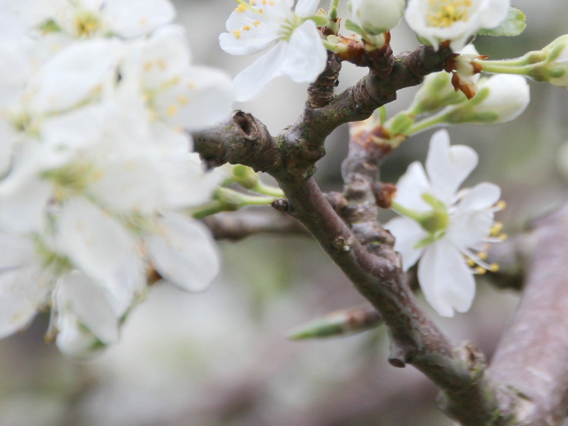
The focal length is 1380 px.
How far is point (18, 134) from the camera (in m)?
0.148
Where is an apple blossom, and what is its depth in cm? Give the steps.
Position in the image: (443, 224)
Opposite edges: (441, 131), (448, 317)
Size in the image = √((448 − 441)² + (317 − 131)²) = 186 px
Actual size ≈ 2.4 cm
Distance = focal length × actual size ÷ size in the image = 1380 × 2.4 ÷ 186 = 17.8 cm
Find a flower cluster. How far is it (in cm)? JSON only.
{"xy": [438, 13], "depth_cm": 15.1}
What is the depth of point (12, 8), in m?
0.145
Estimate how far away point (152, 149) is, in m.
0.145
